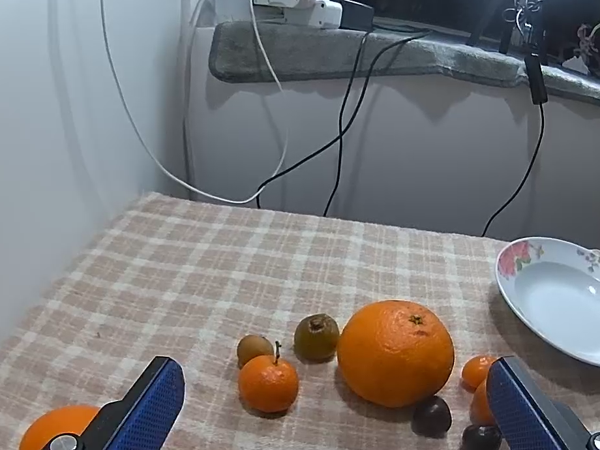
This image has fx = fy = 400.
- When the mandarin seen at column 269, row 385 and the large orange seen at column 396, row 362 are slid together sideways, which edge of the large orange seen at column 396, row 362 makes contact, left or right?
- Left
- Would light from a torch held at the mandarin seen at column 269, row 385 have to travel left or right across the picture to reach the large orange seen at column 396, row 362?
- Right
